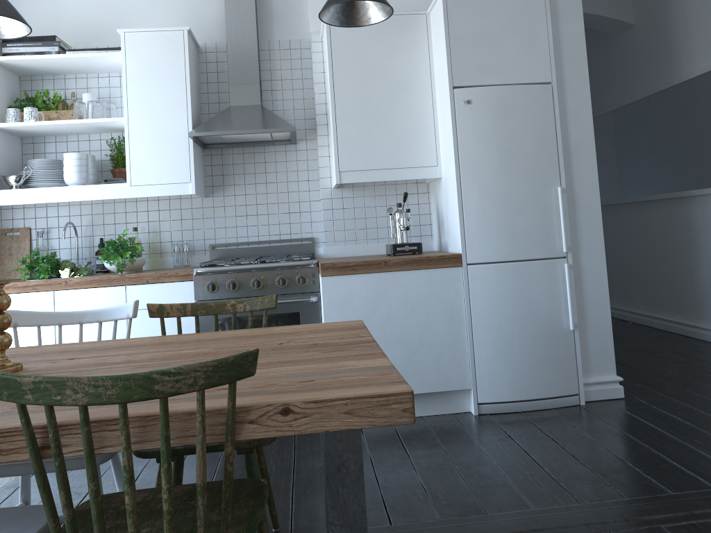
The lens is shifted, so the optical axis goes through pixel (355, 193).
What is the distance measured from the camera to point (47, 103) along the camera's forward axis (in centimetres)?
406

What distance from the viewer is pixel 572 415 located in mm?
3210

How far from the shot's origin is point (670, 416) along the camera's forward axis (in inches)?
121

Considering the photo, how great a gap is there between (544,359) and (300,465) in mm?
1445

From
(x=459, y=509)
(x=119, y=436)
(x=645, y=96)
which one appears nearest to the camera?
(x=119, y=436)

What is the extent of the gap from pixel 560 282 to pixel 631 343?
6.44 feet

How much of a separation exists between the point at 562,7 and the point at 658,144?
2.28m

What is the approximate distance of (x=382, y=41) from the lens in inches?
148

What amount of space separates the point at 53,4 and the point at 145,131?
1225 mm

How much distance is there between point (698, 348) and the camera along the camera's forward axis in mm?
4562

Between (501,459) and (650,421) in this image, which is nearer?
(501,459)

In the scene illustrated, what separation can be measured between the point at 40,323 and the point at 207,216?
6.38 feet

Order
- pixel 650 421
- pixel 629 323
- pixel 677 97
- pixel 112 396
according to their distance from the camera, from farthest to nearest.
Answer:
pixel 629 323 > pixel 677 97 > pixel 650 421 > pixel 112 396

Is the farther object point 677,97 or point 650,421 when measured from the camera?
point 677,97

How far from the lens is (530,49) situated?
11.5ft

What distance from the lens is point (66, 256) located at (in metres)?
4.00

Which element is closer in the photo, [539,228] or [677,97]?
[539,228]

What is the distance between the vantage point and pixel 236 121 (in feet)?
12.3

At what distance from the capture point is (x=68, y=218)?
4.01 meters

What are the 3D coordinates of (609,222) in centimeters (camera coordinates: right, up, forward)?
(259, -29, 623)

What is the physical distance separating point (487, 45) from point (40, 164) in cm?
279

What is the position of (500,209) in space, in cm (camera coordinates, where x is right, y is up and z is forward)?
(81, -9, 339)

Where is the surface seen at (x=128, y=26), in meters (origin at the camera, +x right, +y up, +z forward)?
(-1.54, 1.13, 4.14)
